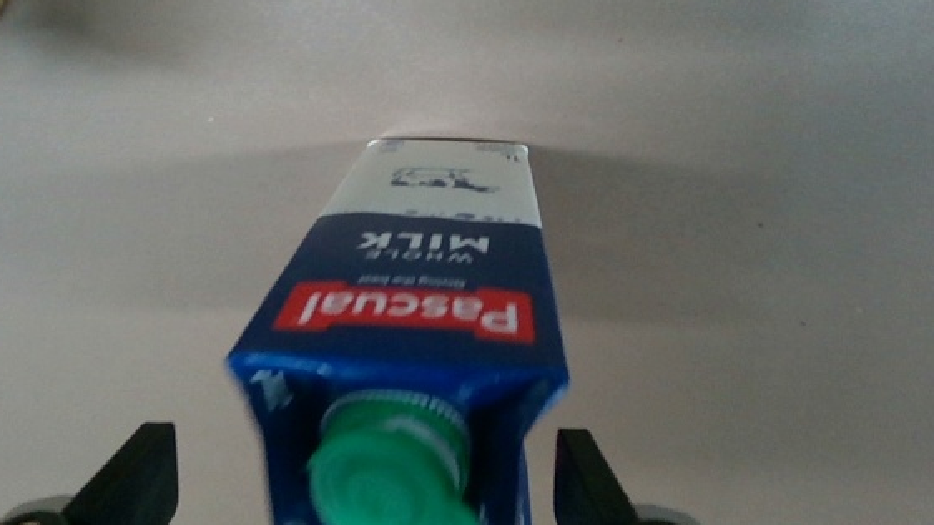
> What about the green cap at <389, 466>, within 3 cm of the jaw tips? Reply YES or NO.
NO.
